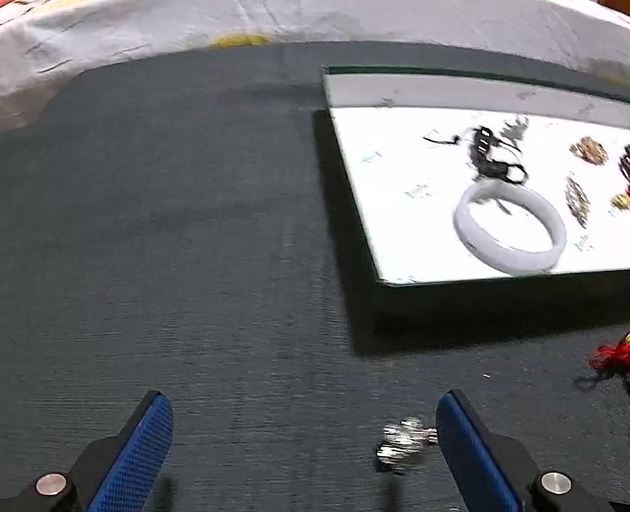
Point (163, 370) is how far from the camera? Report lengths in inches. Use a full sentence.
The camera is separated from point (163, 370) by 6.7 inches.
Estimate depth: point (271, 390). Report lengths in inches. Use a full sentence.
In this image, the depth of point (271, 390) is roughly 6.5 inches.
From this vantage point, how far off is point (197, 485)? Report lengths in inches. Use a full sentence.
The distance from the camera to point (197, 485) is 5.4 inches.
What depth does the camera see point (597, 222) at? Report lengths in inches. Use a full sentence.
From the lens, point (597, 222) is about 9.4 inches away.
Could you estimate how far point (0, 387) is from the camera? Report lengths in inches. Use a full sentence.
Point (0, 387) lies at roughly 6.2 inches from the camera.
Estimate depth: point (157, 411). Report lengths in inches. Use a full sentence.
Point (157, 411) is at a depth of 4.0 inches.
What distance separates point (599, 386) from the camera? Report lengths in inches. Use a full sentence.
From where the picture was taken, point (599, 386) is about 6.4 inches away.
